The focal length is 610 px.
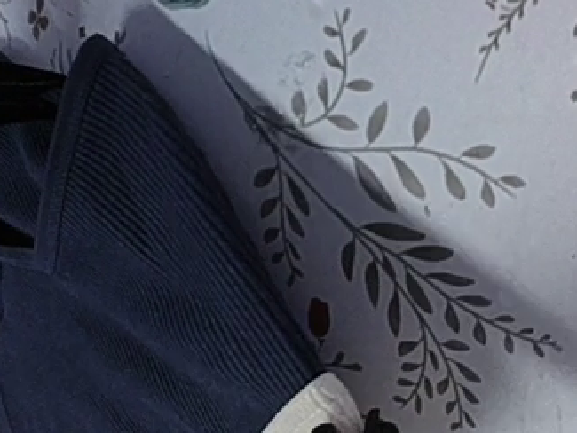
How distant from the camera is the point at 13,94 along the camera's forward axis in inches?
6.52

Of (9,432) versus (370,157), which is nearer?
(370,157)

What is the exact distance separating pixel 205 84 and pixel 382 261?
0.06 meters

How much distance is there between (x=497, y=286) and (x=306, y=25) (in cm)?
6.7

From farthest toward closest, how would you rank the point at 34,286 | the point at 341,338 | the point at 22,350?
1. the point at 22,350
2. the point at 34,286
3. the point at 341,338

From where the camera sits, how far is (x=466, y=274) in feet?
0.37

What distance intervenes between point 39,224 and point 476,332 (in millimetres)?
126

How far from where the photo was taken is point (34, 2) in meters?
0.19

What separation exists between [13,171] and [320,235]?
0.420 feet

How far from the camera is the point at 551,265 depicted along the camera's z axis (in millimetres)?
102

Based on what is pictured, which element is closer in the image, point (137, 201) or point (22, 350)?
point (137, 201)

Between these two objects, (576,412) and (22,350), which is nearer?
(576,412)

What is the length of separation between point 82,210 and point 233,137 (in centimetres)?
4.8

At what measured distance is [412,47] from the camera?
0.362 ft

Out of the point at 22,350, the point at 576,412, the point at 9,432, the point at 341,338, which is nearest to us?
the point at 576,412

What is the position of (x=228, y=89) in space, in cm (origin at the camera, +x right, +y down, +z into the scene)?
(-1.5, -3.0, 14.1)

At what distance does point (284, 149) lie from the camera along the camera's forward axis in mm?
134

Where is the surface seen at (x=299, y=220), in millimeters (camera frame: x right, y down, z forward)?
(2, 1, 135)

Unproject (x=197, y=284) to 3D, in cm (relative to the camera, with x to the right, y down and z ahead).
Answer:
(-2.1, 1.6, 14.0)

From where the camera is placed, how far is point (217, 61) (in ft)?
0.47

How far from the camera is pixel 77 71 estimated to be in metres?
0.15

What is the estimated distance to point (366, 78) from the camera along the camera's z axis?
11.8 cm

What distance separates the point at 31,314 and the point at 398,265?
0.16 meters
